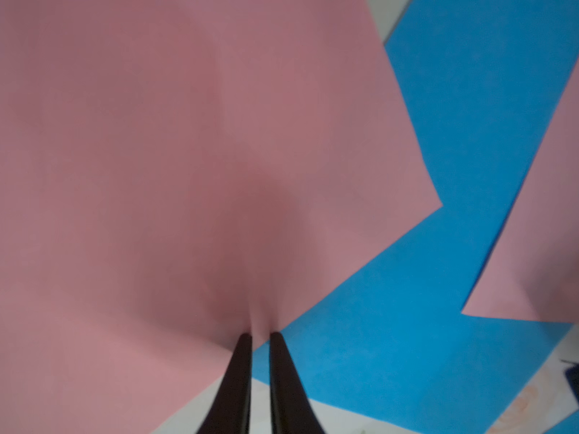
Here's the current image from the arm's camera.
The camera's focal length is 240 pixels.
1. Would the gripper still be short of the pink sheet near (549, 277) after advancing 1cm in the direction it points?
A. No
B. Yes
B
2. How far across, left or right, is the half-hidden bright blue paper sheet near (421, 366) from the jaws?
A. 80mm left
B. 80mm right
B
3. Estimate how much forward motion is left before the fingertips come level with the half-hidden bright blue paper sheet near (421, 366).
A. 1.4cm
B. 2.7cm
A
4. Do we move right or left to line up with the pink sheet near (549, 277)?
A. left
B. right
B
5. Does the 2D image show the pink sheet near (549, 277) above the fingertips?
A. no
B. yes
B
